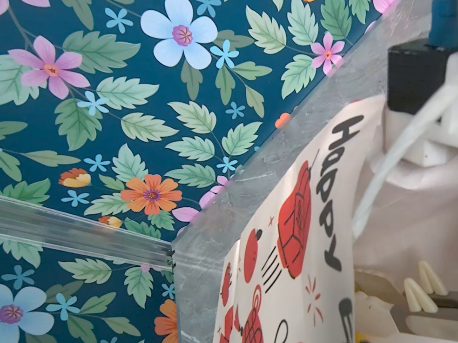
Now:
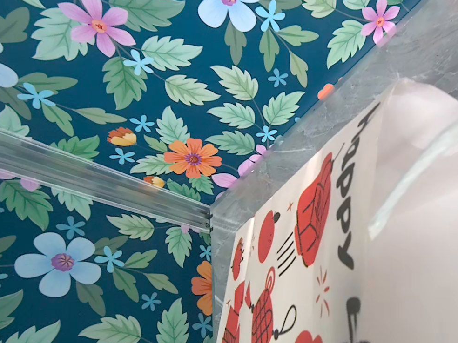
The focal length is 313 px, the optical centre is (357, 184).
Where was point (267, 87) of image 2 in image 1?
[225, 119]
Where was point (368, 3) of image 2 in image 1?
[316, 40]
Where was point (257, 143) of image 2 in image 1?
[217, 174]
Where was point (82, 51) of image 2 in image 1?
[33, 95]
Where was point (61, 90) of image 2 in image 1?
[9, 134]
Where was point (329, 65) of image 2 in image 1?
[284, 95]
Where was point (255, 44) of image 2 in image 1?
[211, 80]
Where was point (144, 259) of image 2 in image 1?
[102, 303]
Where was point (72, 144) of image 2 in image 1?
[20, 189]
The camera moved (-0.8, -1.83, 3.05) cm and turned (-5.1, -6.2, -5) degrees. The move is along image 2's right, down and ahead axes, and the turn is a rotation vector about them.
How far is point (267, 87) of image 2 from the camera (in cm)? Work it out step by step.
In image 1: (225, 119)
Lens distortion: small, but non-square pixels can throw off triangulation
Depth by eye ≈ 48.7 cm
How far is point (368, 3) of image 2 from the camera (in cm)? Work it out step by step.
In image 1: (316, 40)
Lens distortion: small, but non-square pixels can throw off triangulation
Depth by eye ≈ 44.4 cm
